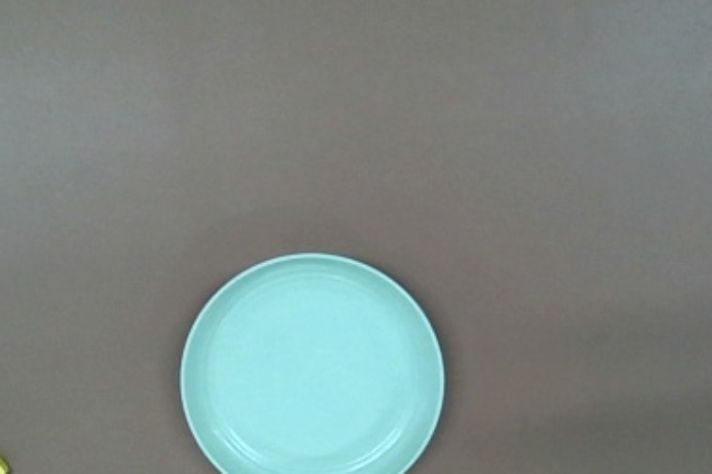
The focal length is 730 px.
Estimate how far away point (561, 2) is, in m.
0.514
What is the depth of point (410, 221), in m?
0.548
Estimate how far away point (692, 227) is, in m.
0.543
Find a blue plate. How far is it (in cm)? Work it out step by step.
Position in the image: (314, 355)
Edges: (182, 380), (442, 380)
Apparent span = 442 - 182 = 260 px
True span ≈ 19.7 cm
Distance = focal length × true span / apparent span = 730 × 19.7 / 260 = 55.3 cm
